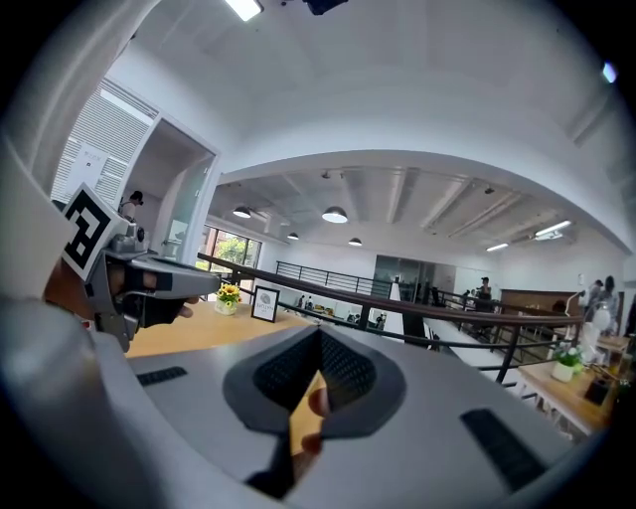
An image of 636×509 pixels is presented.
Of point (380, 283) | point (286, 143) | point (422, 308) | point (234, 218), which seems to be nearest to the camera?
point (422, 308)

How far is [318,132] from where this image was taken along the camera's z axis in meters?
1.215

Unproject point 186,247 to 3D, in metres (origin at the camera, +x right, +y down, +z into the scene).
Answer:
(-1.514, -0.055, 1.385)

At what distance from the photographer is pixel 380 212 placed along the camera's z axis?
15.232 feet

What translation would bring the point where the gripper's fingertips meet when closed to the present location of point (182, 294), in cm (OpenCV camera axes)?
(-13.1, -1.0, 1.1)

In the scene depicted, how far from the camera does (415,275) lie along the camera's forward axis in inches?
187.69

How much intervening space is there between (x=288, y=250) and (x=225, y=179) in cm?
491.0

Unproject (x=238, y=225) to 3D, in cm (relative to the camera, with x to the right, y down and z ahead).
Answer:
(-252.9, -85.0, 439.4)

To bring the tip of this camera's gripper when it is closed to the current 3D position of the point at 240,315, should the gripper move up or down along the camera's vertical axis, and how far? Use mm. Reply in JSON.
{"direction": "down", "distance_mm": 309}

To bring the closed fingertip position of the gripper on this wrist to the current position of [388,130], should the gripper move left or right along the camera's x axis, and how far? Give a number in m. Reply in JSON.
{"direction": "right", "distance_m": 0.583}

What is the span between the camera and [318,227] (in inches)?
237.65

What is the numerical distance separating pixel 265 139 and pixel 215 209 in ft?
10.505

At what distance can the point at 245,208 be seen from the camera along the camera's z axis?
356.1 cm

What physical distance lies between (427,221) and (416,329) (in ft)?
11.257

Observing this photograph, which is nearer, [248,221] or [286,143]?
[286,143]

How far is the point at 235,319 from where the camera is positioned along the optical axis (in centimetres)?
68.9

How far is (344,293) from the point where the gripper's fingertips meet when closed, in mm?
846

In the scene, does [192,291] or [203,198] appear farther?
[203,198]

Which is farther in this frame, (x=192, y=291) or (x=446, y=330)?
(x=446, y=330)

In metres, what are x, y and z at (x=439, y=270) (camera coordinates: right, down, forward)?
(4.312, 0.678, 4.456)

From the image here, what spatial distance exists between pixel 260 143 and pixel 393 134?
1.438 meters

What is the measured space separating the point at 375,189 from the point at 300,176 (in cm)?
193.0

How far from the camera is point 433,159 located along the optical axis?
0.860 m

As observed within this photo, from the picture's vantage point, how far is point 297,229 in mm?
6303

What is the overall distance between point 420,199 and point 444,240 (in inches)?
89.86

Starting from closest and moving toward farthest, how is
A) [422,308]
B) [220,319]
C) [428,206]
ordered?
1. [220,319]
2. [422,308]
3. [428,206]

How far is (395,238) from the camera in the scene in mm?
5076
